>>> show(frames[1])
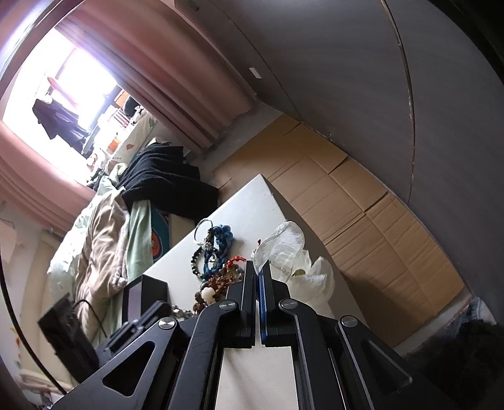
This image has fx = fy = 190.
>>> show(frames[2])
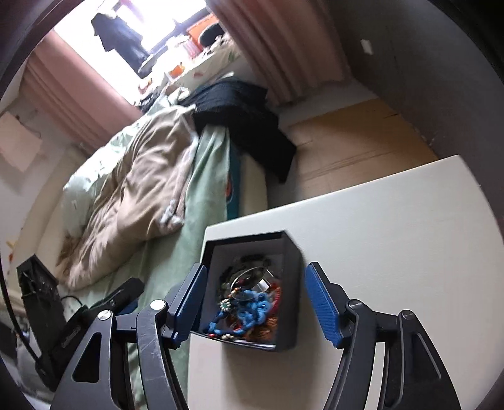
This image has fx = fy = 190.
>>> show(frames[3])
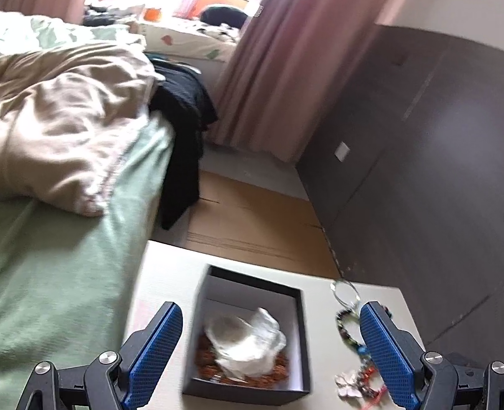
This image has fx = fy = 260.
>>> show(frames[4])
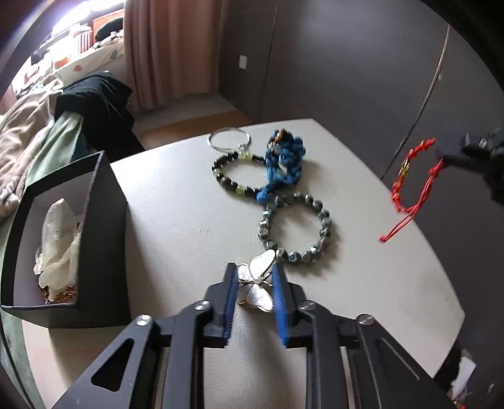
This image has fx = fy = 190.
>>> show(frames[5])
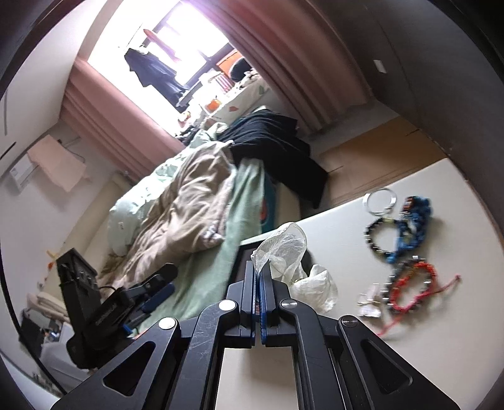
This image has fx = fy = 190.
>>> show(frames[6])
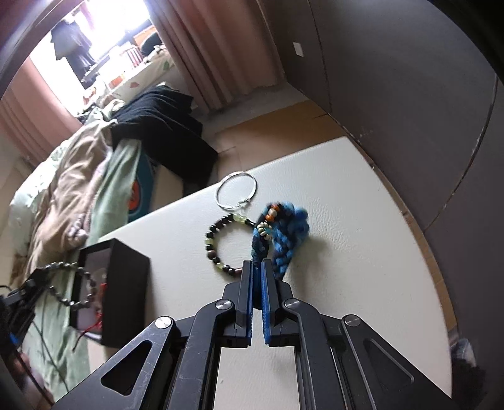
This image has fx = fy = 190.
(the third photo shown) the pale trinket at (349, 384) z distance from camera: 233 millimeters
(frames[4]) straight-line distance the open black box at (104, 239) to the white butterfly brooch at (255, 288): 101 millimeters
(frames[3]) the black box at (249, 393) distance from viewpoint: 163 millimeters
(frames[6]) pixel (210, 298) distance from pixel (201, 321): 106 millimeters
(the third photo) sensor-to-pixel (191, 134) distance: 735 millimeters
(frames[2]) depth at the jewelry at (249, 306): 184 millimeters
